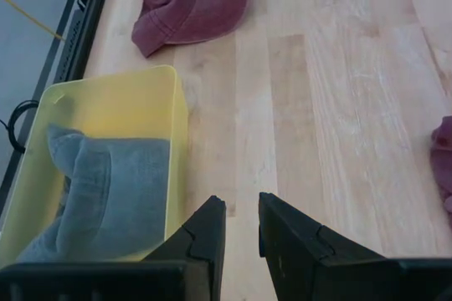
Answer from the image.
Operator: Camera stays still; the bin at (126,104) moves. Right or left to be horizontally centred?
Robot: right
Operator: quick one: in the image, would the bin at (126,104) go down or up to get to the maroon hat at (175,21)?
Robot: up
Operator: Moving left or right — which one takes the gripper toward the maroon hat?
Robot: left
